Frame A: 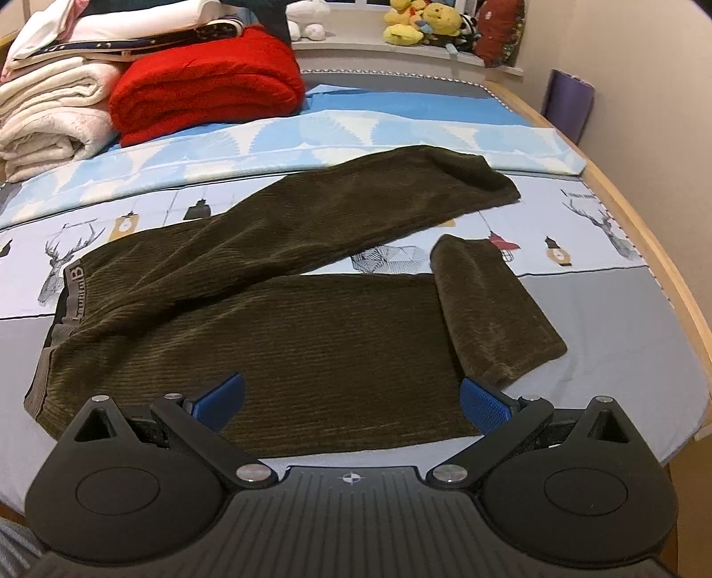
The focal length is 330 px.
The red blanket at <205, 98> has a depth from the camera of 71.4 centimetres.
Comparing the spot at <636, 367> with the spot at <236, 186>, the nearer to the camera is the spot at <636, 367>.
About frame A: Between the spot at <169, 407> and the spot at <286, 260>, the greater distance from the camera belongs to the spot at <286, 260>.
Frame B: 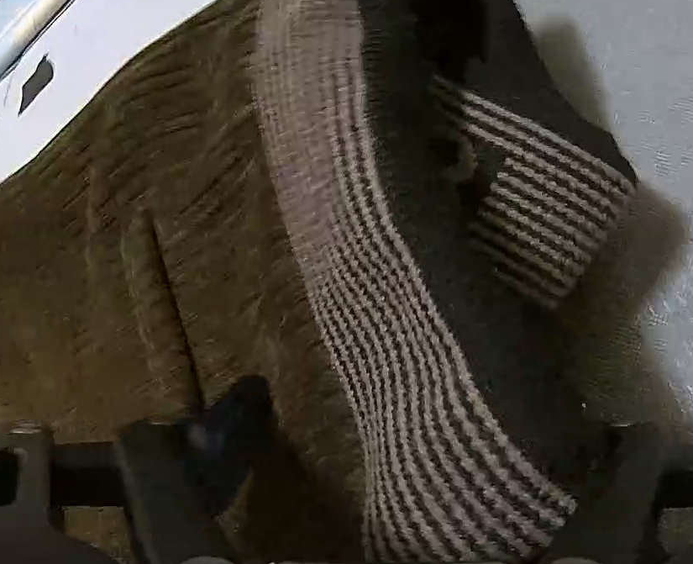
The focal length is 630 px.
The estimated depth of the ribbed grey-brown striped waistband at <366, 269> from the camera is 10.8 centimetres.
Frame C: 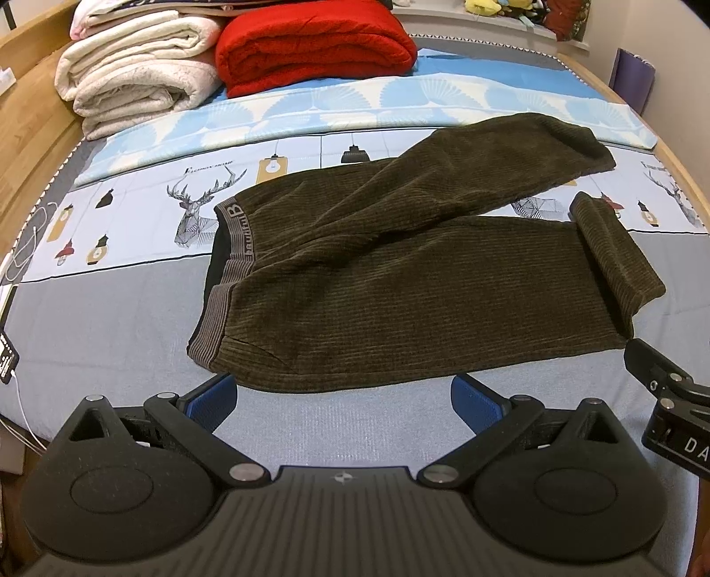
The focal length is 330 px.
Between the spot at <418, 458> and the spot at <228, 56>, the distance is 99.8 centimetres.
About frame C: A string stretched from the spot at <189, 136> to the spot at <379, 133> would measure 48.8 centimetres.
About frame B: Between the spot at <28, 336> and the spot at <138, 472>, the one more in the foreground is the spot at <138, 472>.
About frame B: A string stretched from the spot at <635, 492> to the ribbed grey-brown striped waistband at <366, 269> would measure 5.7 centimetres.
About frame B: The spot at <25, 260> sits 23.4 centimetres from the camera.
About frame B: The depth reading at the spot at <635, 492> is 7.3 centimetres.
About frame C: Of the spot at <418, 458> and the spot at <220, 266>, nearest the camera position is the spot at <418, 458>.
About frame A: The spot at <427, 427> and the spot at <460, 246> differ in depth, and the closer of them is the spot at <427, 427>.
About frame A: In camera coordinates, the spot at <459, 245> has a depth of 49.4 centimetres.
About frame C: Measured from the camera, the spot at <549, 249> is 46.8 centimetres away.
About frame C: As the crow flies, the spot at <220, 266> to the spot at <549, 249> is 52.6 centimetres.
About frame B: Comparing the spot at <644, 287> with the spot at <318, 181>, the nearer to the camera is the spot at <318, 181>.
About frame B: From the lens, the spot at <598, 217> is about 11.9 centimetres away.
